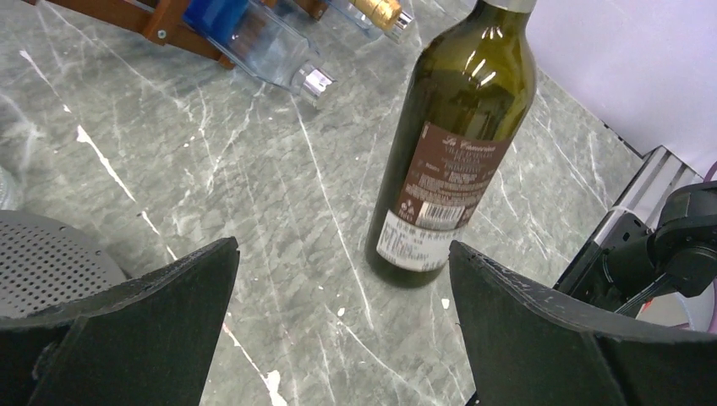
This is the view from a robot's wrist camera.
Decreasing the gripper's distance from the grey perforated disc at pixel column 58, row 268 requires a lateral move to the left.
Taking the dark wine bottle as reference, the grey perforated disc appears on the left side in the photo.
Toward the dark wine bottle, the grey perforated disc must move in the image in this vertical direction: up.
